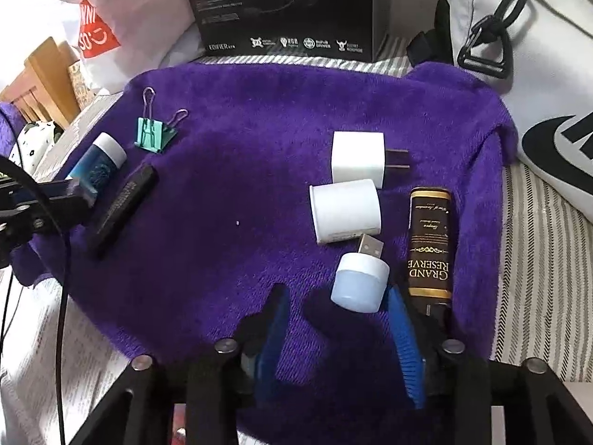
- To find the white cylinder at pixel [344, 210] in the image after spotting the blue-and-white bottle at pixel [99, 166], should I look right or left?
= right
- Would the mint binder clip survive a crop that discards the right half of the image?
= yes
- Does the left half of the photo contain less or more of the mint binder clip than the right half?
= more
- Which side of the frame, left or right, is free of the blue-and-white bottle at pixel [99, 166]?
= right
